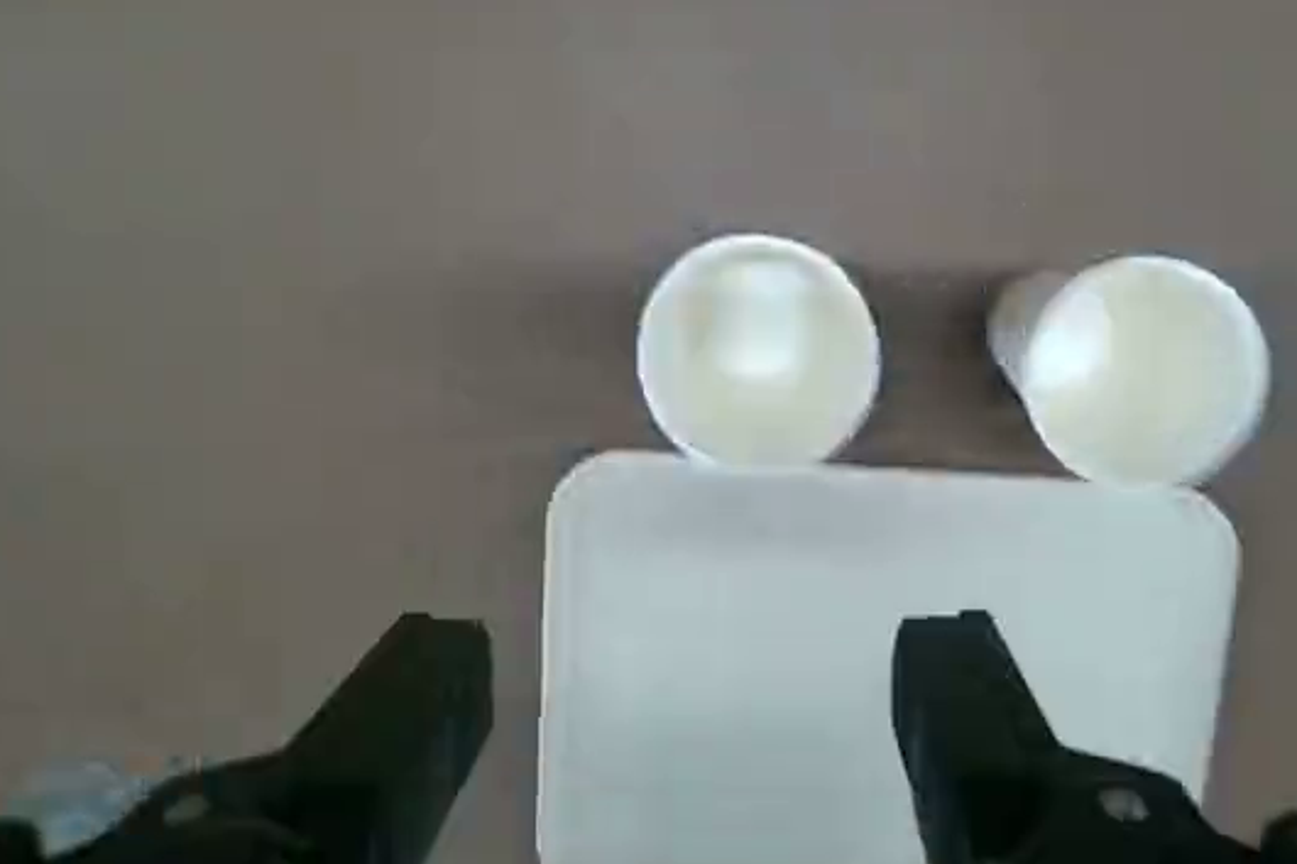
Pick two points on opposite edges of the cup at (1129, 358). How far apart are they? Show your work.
True size ≈ 7.7 cm
Opposite edges: (1129, 258), (1129, 483)
Apparent size = 483 - 258 = 225 px
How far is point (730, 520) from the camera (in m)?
0.422
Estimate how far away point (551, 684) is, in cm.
43.1
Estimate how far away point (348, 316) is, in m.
0.412
